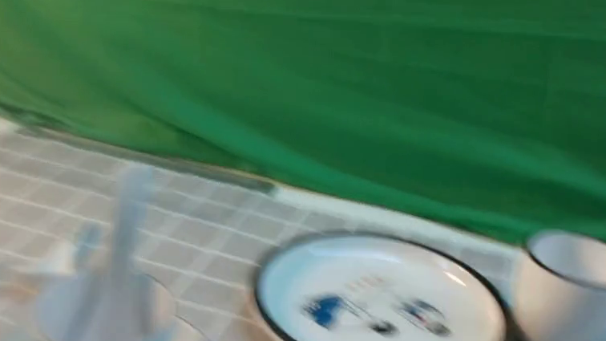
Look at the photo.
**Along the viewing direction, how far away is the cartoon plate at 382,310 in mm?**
540

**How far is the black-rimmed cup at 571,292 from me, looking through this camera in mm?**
483

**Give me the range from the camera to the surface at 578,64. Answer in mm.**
626

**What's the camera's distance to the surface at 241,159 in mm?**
736

